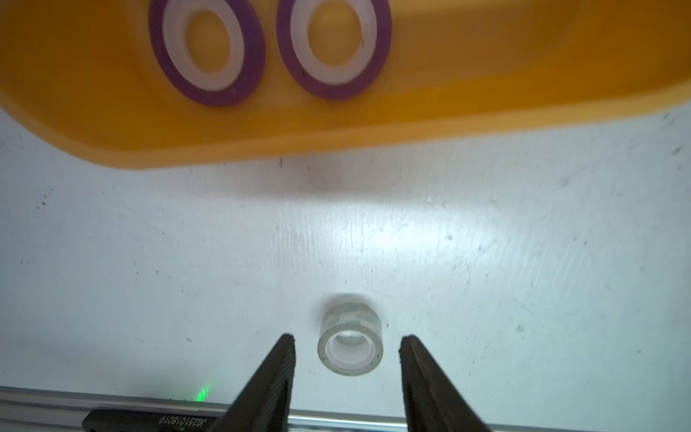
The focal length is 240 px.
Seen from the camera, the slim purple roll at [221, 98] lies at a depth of 4.9 inches.
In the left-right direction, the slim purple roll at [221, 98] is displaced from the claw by 2.5 inches left.
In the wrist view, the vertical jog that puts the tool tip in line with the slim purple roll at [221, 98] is 3.2 inches up.
